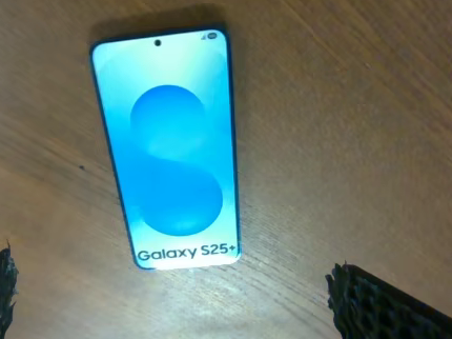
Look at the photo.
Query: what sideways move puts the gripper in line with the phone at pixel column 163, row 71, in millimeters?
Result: Left: 8 mm
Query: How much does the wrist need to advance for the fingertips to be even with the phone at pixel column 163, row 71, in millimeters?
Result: Approximately 119 mm
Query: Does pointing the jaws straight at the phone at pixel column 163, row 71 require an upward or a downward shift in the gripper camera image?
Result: Up
